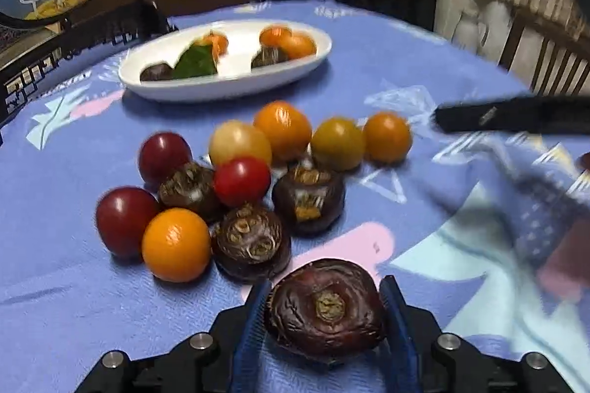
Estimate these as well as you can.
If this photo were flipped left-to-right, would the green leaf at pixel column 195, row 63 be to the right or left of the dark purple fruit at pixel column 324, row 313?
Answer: Right.
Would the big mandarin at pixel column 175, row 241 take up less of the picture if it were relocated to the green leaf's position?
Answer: Yes.
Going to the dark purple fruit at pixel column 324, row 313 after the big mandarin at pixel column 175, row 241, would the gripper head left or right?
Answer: Right.
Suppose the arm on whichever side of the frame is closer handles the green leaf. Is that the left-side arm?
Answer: Yes.
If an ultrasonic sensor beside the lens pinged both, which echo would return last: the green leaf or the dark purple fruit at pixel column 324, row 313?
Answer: The green leaf.
